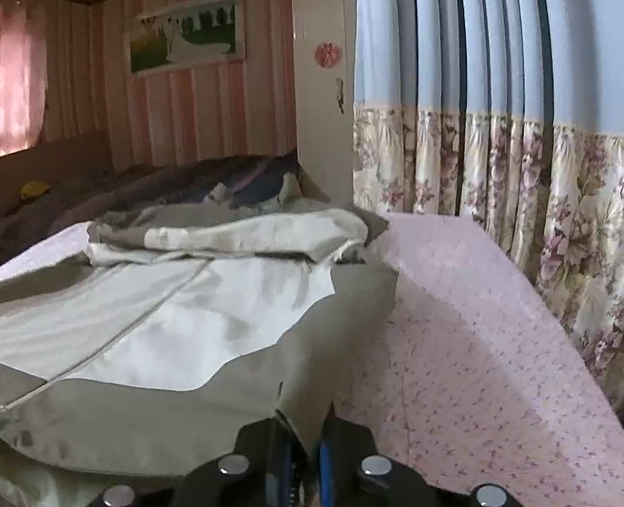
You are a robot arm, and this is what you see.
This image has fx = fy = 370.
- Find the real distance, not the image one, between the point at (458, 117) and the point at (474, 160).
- 9.9 centimeters
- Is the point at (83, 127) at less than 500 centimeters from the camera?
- Yes
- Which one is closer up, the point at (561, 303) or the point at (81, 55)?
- The point at (561, 303)
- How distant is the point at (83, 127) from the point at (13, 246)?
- 201.5 centimeters
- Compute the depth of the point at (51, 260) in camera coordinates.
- 64.7 centimeters
